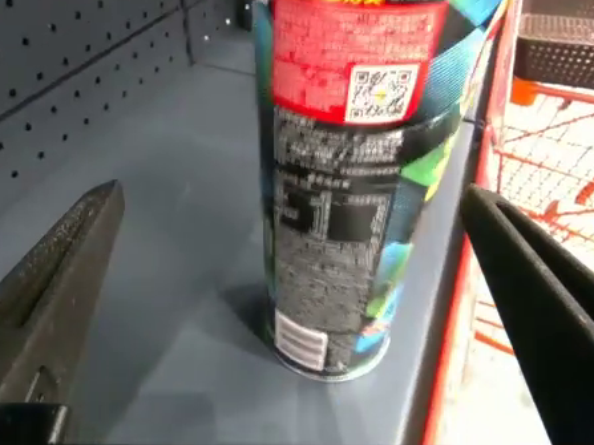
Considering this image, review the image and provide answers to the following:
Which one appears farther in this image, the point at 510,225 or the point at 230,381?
the point at 230,381

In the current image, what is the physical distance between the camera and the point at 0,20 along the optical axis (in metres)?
0.242

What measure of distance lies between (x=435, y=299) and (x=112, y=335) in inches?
6.97

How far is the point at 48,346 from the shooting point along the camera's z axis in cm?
7.6

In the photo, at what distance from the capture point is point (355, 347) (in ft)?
0.621

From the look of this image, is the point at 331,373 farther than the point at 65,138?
No

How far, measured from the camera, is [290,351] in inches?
7.88

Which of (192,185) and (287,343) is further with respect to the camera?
(192,185)

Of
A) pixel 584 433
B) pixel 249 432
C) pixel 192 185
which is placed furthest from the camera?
pixel 192 185

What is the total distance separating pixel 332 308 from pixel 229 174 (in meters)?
0.168

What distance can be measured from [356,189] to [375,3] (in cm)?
5.1

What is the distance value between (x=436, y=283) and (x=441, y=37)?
184 mm

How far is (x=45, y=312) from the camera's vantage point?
0.076 meters

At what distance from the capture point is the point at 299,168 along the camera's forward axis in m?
0.129

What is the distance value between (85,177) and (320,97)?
0.253m

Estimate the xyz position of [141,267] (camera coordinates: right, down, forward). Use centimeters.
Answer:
(-9.1, 2.6, 24.6)

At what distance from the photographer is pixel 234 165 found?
31.8 cm

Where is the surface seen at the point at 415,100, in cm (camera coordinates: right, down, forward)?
(2.9, -3.0, 11.0)

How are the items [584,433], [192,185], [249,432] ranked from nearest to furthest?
[584,433], [249,432], [192,185]

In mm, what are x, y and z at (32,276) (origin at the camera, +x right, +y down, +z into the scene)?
(-53, 11, 82)

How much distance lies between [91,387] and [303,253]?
13.0cm

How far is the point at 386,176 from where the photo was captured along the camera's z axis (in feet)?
0.413

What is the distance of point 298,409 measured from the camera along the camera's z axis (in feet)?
0.670
